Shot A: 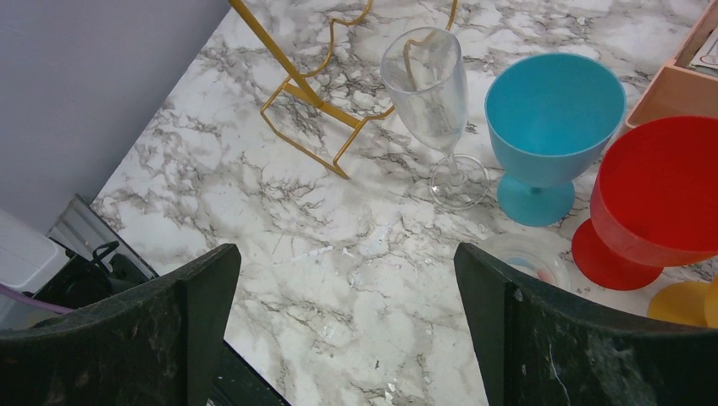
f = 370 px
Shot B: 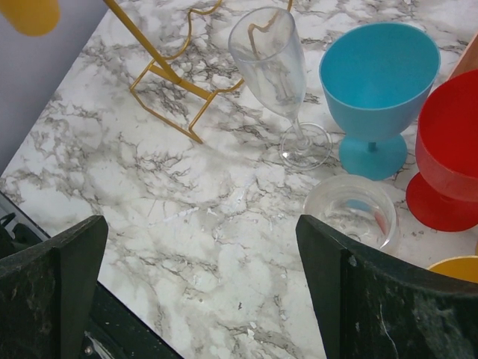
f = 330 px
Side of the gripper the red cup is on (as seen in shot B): right
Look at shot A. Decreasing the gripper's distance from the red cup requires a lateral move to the right.
